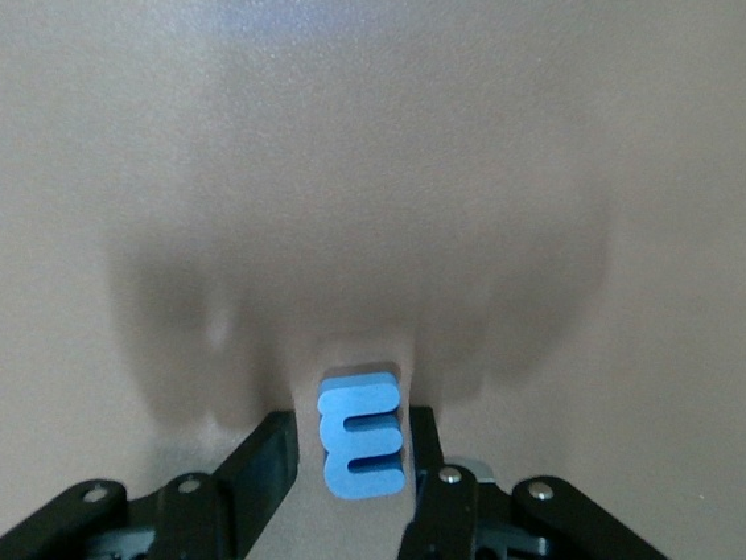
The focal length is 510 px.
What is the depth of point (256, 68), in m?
0.133
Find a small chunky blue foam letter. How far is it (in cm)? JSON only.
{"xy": [358, 440], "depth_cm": 14.4}
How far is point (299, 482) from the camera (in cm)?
15.9
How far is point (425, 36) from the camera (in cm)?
13.7
